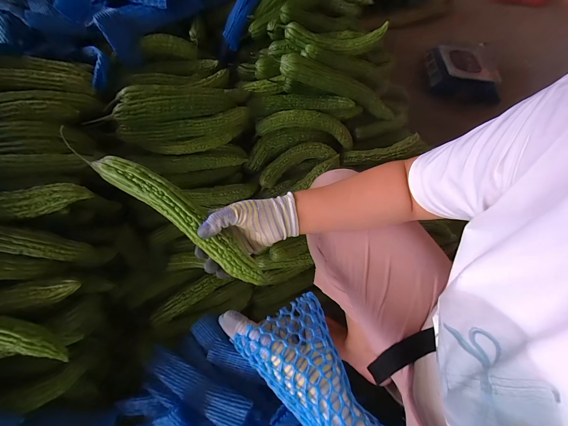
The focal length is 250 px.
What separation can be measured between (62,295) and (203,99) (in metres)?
0.42

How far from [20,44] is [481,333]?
92.4 cm

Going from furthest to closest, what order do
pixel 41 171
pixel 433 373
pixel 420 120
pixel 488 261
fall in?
pixel 420 120
pixel 41 171
pixel 433 373
pixel 488 261

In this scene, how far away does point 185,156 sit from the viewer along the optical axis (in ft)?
1.86

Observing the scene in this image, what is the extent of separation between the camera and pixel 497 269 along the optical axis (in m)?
0.21

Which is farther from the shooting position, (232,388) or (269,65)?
(269,65)

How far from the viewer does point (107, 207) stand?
0.52 m

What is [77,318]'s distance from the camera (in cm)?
42.1

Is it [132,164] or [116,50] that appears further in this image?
[116,50]

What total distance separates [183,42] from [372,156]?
54.8cm

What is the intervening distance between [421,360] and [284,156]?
1.539 ft

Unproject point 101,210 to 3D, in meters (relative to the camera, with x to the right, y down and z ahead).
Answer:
(-0.377, -0.005, 0.519)

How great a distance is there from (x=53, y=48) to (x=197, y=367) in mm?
757

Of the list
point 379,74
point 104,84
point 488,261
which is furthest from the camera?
point 379,74

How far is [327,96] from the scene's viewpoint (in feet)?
2.01

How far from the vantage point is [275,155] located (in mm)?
654

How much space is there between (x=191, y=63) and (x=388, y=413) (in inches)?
35.61

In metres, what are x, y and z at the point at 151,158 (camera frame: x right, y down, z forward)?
(-0.285, -0.118, 0.542)

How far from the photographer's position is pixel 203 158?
0.57m

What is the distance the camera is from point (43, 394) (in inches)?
15.75

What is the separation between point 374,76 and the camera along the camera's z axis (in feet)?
2.13

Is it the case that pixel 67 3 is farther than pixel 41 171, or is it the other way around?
pixel 67 3

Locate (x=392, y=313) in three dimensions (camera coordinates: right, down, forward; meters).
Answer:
(0.165, 0.153, 0.382)
